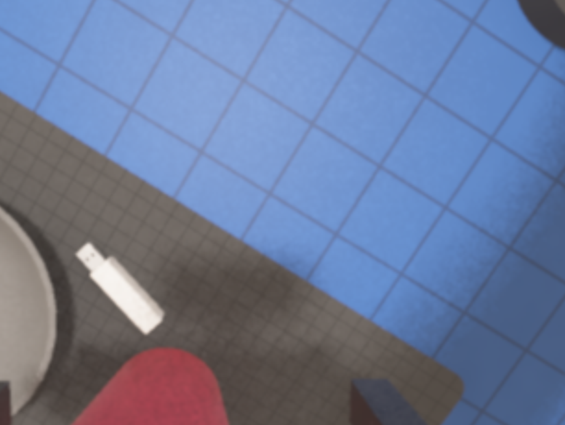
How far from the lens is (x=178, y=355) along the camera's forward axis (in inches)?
7.70

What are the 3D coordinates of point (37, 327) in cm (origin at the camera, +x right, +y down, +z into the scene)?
(-11.8, 5.6, 17.9)

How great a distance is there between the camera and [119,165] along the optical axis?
193 millimetres

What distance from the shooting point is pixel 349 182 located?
0.212m

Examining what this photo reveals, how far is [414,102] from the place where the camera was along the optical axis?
0.702 feet

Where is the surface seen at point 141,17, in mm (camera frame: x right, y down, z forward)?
(-68, -93, 189)

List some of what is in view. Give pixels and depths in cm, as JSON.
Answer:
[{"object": "plug", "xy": [120, 287], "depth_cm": 18.5}]

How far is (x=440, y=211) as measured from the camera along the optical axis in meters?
0.221

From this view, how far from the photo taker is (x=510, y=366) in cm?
23.5

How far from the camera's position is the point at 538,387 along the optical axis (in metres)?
0.239

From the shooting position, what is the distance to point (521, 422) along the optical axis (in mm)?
239
